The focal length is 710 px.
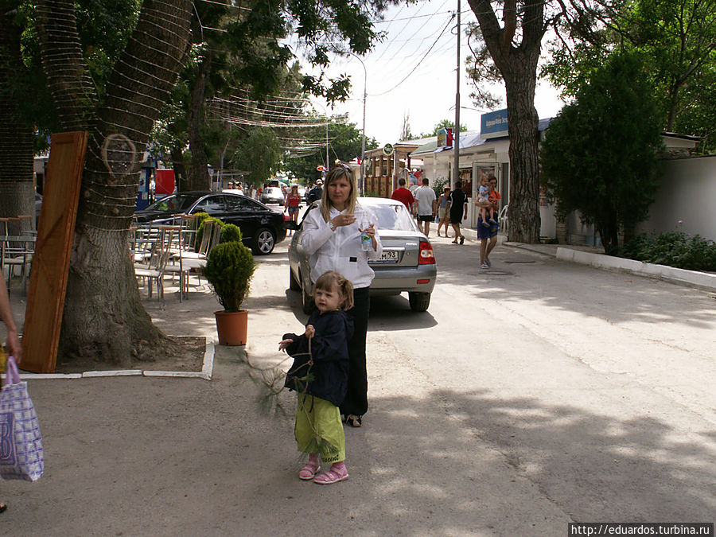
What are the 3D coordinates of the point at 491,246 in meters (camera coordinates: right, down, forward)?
(2.71, -0.45, 14.45)

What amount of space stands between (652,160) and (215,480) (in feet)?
45.3

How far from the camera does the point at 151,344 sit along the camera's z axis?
6.82 meters

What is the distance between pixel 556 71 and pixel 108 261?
22.1 m

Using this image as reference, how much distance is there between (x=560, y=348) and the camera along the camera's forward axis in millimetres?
7766

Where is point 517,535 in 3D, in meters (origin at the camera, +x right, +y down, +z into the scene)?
(0.78, 1.31, 3.48)

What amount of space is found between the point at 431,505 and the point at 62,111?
16.5 feet

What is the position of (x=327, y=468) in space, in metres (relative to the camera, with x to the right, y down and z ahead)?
(-0.19, 1.22, 4.32)

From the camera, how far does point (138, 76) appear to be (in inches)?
247

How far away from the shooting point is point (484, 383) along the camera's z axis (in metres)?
6.37

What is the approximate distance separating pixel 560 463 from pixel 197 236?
1020cm

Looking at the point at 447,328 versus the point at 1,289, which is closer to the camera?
the point at 1,289

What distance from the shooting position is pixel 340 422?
163 inches

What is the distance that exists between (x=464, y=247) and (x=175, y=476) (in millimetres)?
16823

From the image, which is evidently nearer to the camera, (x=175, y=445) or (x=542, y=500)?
(x=542, y=500)

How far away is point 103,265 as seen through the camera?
6.34 m

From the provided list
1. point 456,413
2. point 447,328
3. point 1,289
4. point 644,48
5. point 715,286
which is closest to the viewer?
point 1,289

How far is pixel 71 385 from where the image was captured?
5844 millimetres

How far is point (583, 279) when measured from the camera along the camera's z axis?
1329 centimetres

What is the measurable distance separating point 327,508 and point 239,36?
48.3 ft

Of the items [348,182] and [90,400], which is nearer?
[348,182]

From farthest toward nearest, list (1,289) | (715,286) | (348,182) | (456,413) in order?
1. (715,286)
2. (456,413)
3. (348,182)
4. (1,289)

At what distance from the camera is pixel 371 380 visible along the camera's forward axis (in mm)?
6465
